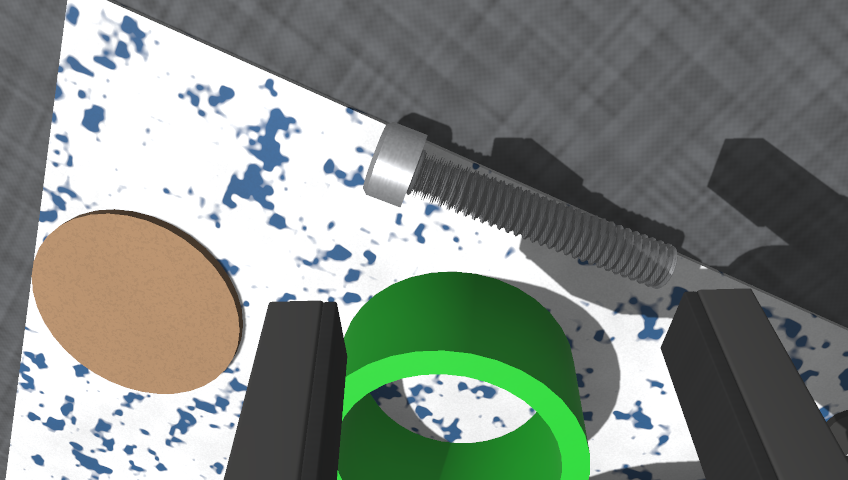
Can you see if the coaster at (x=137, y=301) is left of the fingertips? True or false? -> True.
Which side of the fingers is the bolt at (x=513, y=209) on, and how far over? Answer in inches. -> About 0.6 inches right, I think.
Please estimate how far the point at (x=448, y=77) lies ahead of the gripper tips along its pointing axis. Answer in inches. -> The point at (x=448, y=77) is 4.2 inches ahead.
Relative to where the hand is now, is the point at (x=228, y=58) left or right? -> Left for the point at (x=228, y=58).
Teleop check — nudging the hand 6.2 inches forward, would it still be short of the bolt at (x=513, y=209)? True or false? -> False.
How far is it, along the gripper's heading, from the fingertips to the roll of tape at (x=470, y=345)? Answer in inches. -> I'd say 1.6 inches.
